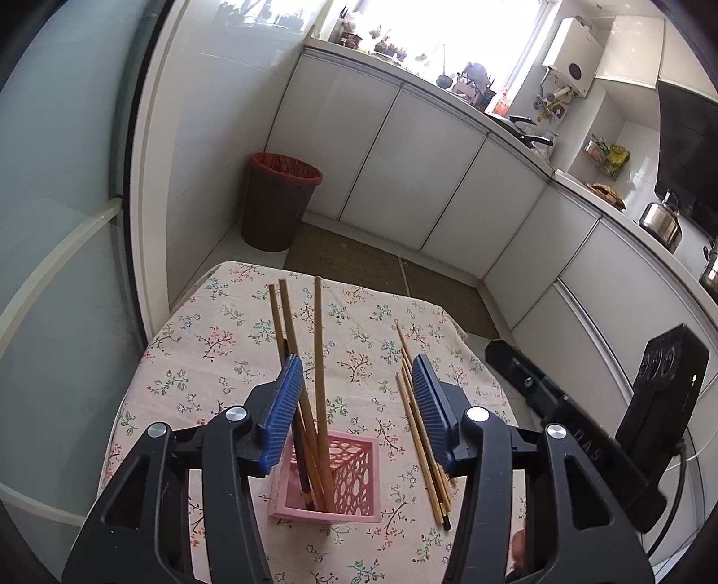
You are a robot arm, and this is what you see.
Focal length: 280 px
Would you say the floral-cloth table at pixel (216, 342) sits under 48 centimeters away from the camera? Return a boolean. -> true
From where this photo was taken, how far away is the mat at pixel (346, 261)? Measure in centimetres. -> roughly 111.6 centimeters
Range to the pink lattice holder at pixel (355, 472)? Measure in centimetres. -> roughly 21.5 centimeters
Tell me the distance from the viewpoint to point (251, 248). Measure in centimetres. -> roughly 93.9 centimeters
